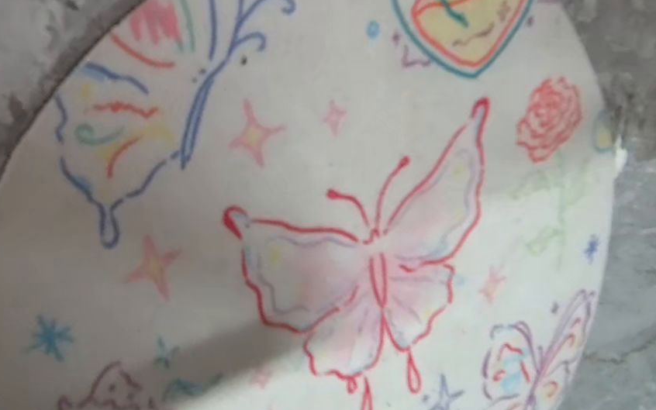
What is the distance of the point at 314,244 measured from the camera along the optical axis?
114mm

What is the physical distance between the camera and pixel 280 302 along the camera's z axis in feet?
0.37

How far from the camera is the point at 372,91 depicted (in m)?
0.11

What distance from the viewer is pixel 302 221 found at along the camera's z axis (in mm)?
110

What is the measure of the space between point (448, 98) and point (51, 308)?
0.09m

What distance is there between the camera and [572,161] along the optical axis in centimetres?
15.3

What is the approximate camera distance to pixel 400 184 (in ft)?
0.40

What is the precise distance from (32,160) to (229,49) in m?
0.04

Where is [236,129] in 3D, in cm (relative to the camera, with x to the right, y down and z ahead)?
(-1.7, -1.3, 9.4)

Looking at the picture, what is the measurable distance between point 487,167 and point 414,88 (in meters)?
0.03

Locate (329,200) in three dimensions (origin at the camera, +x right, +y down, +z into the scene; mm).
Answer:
(-1, -1, 112)

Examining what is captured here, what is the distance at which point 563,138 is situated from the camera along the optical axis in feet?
0.48

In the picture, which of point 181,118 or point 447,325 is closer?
point 181,118

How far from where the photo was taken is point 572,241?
16.5cm

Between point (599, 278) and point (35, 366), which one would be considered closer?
point (35, 366)

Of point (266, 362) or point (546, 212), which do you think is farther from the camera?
point (546, 212)

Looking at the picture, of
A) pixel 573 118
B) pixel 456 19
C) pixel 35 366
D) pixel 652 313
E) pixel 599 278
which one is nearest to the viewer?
pixel 35 366

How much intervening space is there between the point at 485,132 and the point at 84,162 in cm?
9.0

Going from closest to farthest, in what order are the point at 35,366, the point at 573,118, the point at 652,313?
the point at 35,366 < the point at 573,118 < the point at 652,313

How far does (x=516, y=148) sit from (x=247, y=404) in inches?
3.32

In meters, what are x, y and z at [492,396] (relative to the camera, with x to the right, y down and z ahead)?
(0.043, 0.050, 0.171)

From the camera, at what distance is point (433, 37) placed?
0.11 m

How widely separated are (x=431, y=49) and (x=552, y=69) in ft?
0.12
